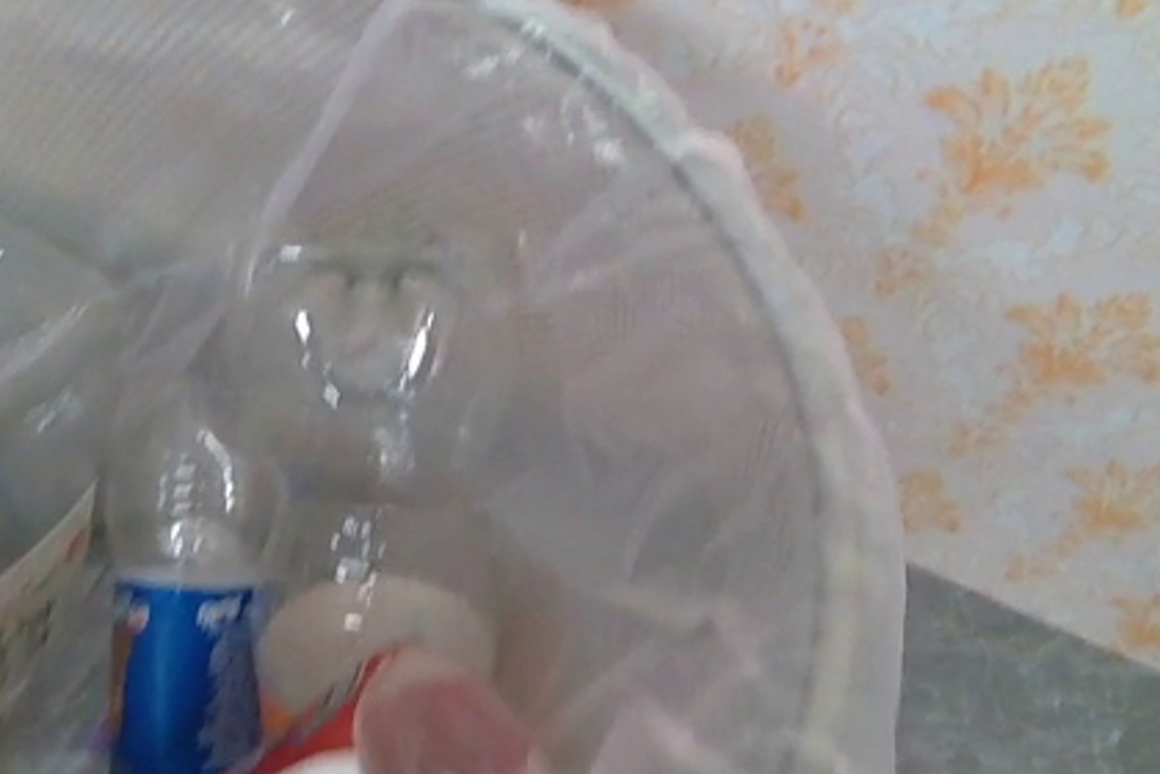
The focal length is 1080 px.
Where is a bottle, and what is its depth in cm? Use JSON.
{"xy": [189, 504], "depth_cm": 31.9}
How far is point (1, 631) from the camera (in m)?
0.32
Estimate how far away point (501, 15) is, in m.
0.22
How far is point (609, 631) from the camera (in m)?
0.24
